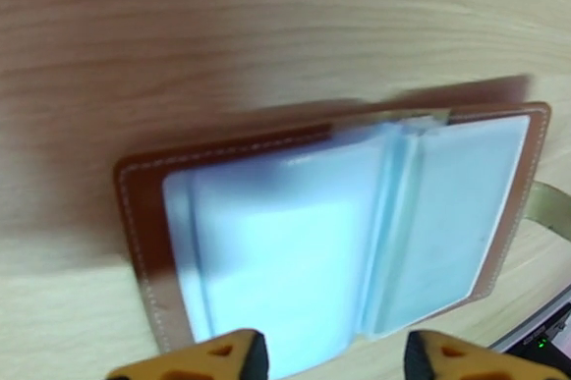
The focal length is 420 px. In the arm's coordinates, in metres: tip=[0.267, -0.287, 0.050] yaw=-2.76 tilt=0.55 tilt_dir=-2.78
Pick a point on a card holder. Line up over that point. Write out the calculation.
Card holder: at (345, 227)
Where the gripper would land: (280, 271)
Error right in the picture ≈ 0.022 m
Error up in the picture ≈ 0.009 m
Picture right, in the arm's axes = (cos(yaw), sin(yaw)) = (cos(-2.76), sin(-2.76)) = (-0.928, -0.372)
Picture up, in the arm's axes = (-sin(yaw), cos(yaw)) = (0.372, -0.928)
Move = error right * picture right + error up * picture up = 0.022 * (-0.928, -0.372) + 0.009 * (0.372, -0.928) = (-0.017, -0.017) m
New position = tip + move = (0.267, -0.287) + (-0.017, -0.017) = (0.250, -0.304) m
Distance to move = sqrt((-0.017)^2 + (-0.017)^2) = 0.024 m
Lined up to begin with (within 0.02 m)? 0.024 >= 0.02, so no
